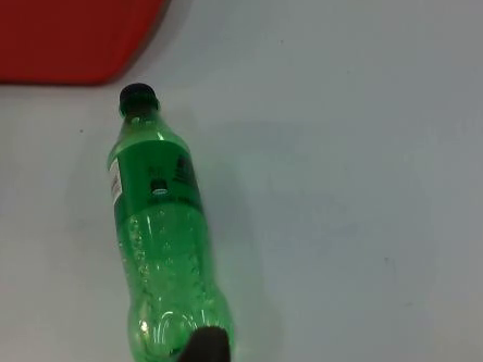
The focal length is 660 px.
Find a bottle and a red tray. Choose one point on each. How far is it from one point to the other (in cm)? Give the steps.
Bottle: pixel (176, 298), depth ≈ 36.9 cm
Red tray: pixel (32, 2), depth ≈ 67.7 cm
Difference across the image ≈ 31.1 cm
Depth difference = 67.7 − 36.9 = 30.8 cm
Straight-line distance = √(difference across the image² + depth difference²) = √(31.1² + 30.8²) = 43.8 cm
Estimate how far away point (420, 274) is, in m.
0.45
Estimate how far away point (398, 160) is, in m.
0.52
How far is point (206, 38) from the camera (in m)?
0.63
